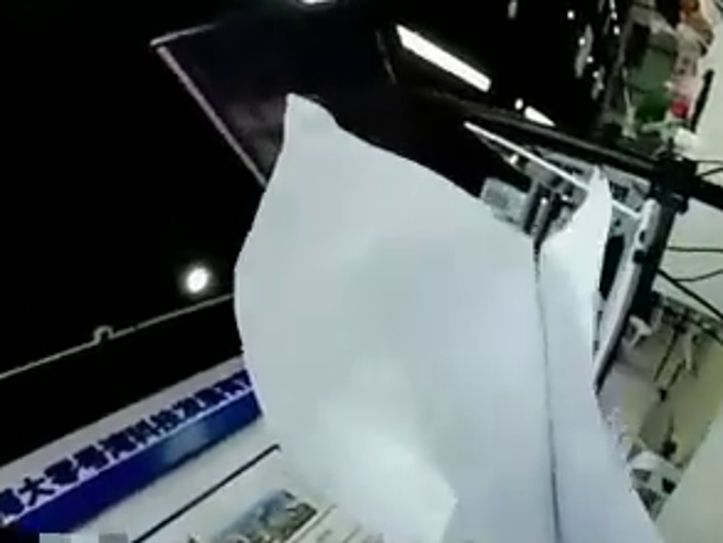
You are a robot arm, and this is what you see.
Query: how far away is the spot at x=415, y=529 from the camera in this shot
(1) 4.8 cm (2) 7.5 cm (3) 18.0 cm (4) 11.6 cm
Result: (4)
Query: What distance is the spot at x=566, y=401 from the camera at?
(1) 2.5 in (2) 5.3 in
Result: (2)
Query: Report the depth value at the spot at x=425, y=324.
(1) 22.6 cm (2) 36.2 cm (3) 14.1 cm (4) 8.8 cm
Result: (3)
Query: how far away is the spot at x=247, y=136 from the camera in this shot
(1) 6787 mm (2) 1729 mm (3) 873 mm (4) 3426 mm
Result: (3)
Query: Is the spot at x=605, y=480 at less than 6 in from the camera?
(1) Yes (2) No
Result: (1)
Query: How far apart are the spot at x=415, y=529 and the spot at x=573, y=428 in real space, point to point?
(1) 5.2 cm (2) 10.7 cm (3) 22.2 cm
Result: (1)
